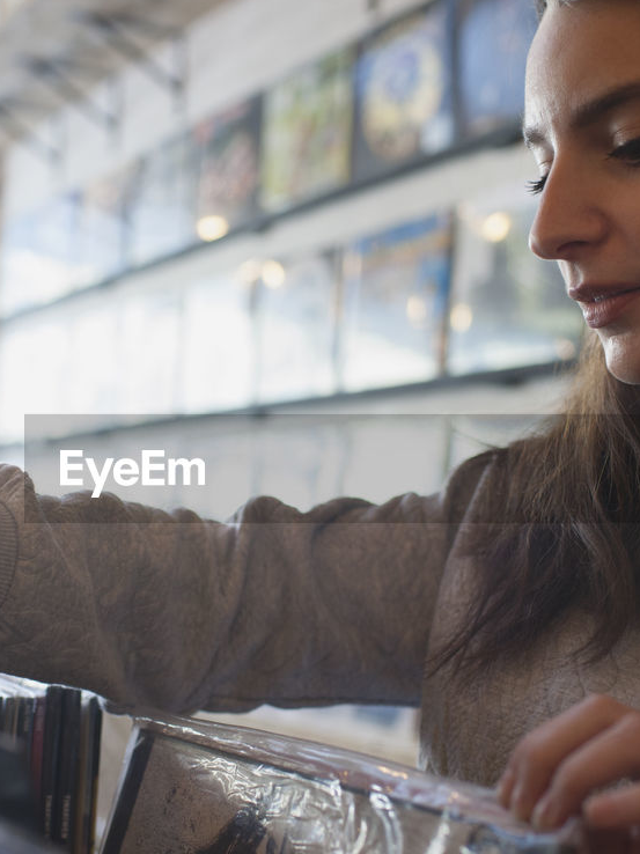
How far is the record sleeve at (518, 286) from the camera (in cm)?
229.1
